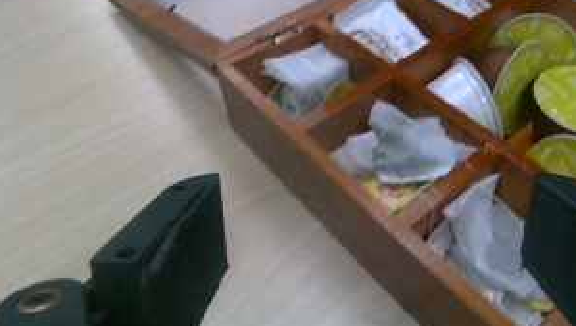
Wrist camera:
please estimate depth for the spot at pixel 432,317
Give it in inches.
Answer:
~6.3 inches
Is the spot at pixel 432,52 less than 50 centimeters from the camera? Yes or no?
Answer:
yes
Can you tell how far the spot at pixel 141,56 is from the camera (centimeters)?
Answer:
~31.6 centimeters
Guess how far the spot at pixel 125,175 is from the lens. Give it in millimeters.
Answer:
~247 millimeters
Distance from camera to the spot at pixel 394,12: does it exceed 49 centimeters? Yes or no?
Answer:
no
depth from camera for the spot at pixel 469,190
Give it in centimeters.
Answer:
~16.3 centimeters
